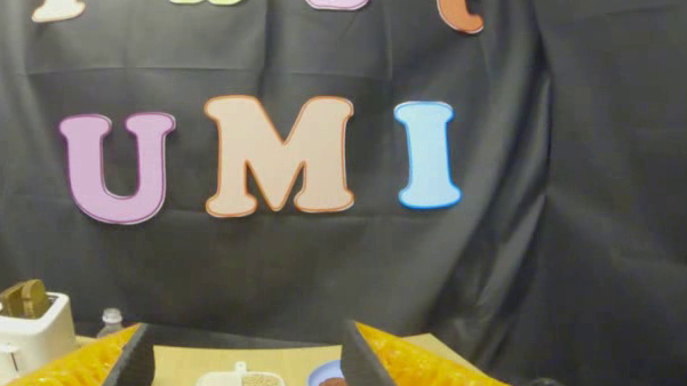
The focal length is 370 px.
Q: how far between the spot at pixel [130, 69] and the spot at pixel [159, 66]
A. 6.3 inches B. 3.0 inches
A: B
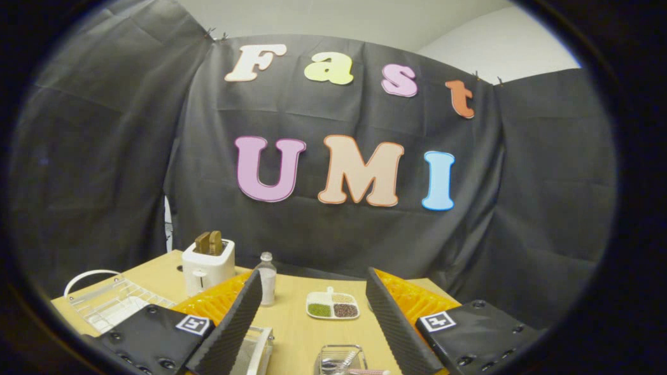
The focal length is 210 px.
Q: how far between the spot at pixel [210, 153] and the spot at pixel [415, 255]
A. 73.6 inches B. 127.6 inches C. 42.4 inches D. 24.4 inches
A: C
